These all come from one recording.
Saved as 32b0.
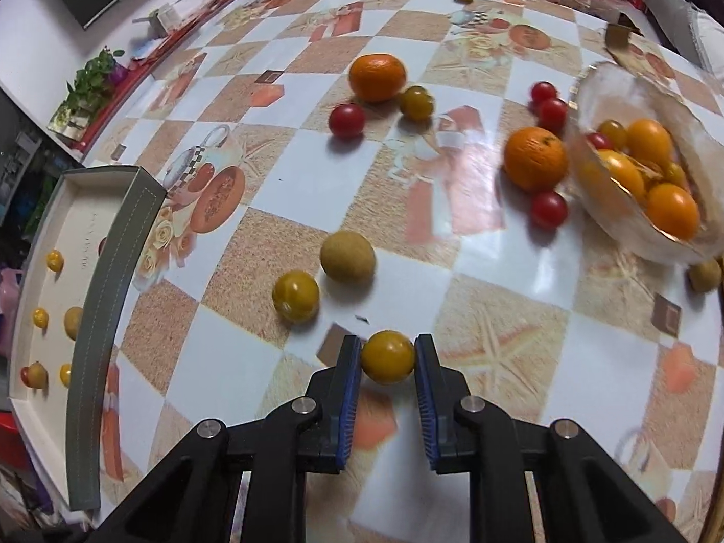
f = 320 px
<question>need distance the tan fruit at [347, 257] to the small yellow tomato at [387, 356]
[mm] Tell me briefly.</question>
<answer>That's roughly 49 millimeters.</answer>
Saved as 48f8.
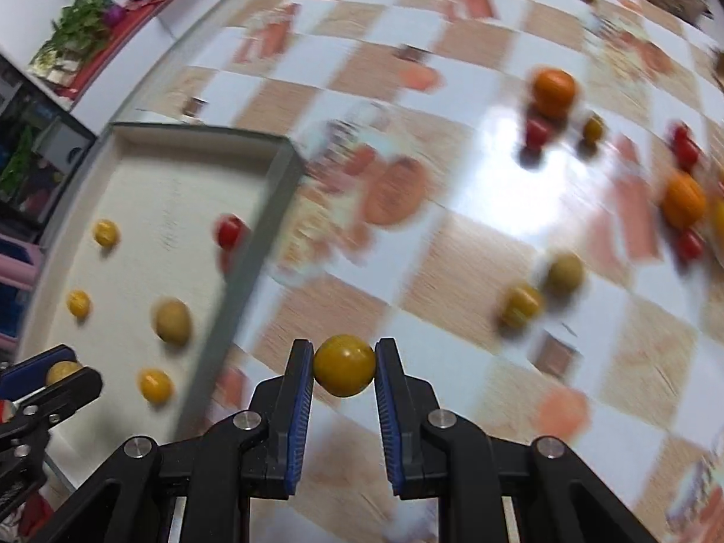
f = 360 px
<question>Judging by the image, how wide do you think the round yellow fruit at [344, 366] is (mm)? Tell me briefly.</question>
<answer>I'd say 21 millimeters.</answer>
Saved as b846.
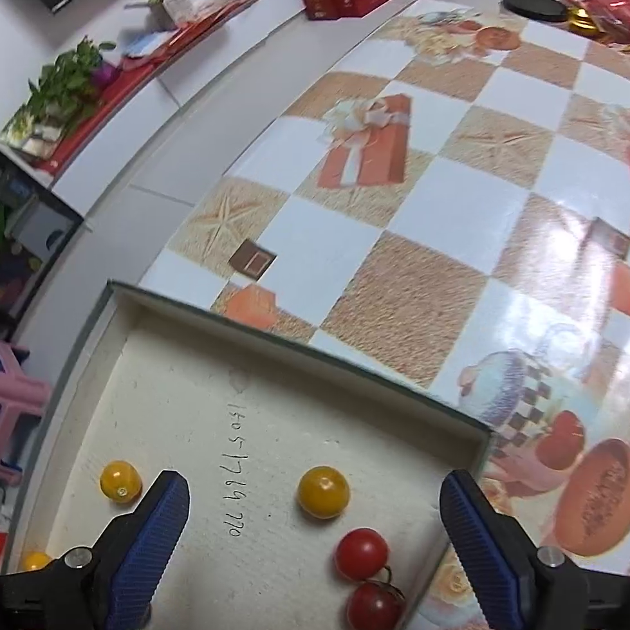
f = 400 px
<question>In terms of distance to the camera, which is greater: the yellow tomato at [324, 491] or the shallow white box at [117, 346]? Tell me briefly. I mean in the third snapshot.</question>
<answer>It's the shallow white box.</answer>
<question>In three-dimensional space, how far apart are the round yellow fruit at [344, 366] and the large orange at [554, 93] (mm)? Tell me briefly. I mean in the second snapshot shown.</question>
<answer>Looks like 213 millimeters.</answer>
